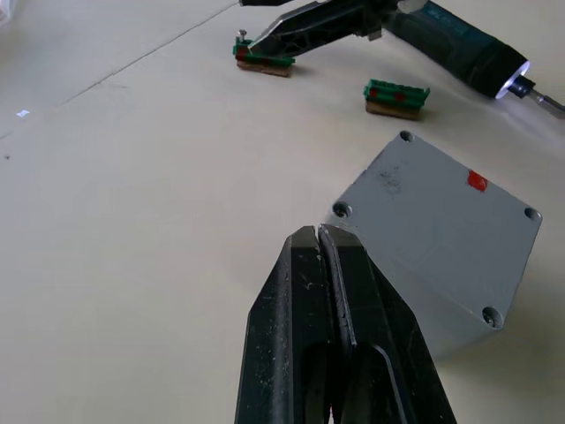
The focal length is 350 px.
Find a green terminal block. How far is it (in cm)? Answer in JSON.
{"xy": [389, 99], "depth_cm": 26.1}
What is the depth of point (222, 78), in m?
0.26
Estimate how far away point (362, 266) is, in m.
0.07
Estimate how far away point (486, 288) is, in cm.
13.1
